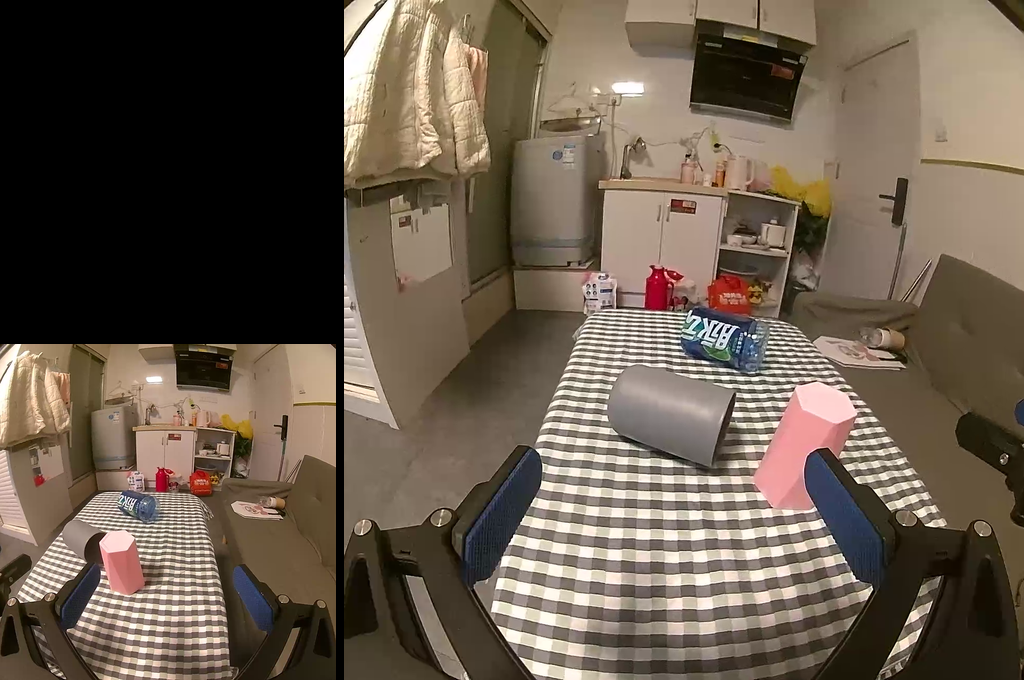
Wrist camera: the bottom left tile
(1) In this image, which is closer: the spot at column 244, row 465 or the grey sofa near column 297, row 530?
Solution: The grey sofa near column 297, row 530.
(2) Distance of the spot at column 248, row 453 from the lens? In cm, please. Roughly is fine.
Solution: 191 cm.
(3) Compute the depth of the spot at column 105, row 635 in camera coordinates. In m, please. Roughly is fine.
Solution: 0.17 m.
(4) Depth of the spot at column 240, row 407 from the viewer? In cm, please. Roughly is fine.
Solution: 175 cm.
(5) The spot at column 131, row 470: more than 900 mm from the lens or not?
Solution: Yes.
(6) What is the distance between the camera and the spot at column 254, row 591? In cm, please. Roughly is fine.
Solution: 7 cm.
